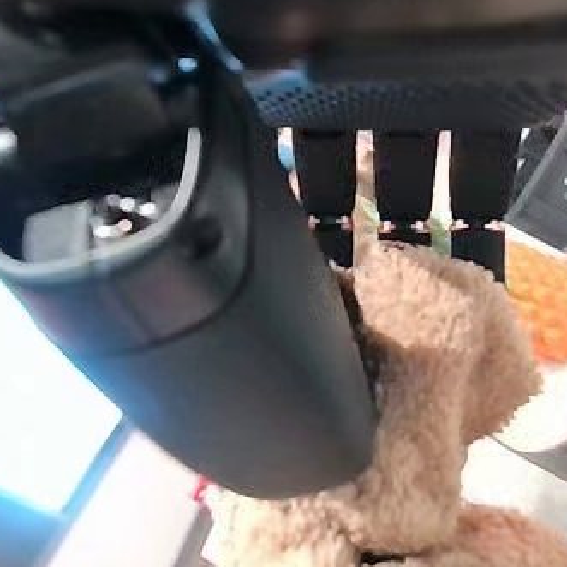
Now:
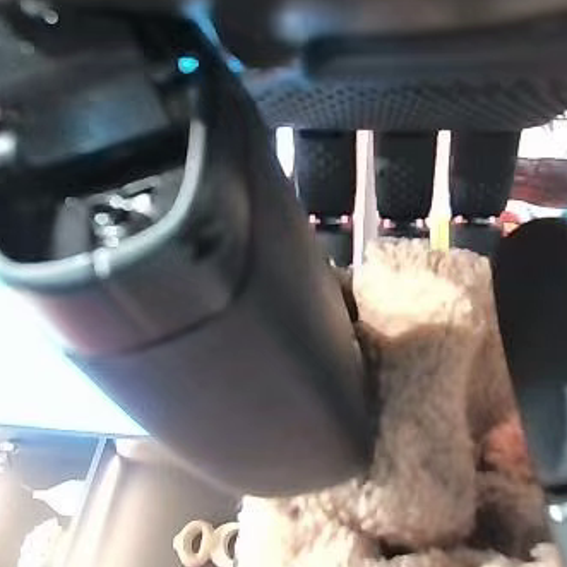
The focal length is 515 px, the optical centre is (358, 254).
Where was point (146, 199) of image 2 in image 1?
moved
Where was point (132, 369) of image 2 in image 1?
on the gripper
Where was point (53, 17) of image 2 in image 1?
moved
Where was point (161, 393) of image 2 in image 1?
on the gripper
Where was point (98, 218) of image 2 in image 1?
moved
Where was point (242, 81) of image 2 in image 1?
on the gripper
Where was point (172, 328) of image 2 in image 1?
on the gripper
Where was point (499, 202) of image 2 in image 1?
on the gripper
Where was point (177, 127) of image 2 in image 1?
on the gripper
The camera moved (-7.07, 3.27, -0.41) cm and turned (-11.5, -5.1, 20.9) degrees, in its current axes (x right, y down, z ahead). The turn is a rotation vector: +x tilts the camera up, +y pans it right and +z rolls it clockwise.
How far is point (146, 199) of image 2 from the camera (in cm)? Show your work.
Match in image 1: it moved, so can't triangulate
Depth ≈ 6.2 cm
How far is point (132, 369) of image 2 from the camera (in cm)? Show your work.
Match in image 1: it moves with the camera, so can't triangulate
Depth ≈ 6.6 cm
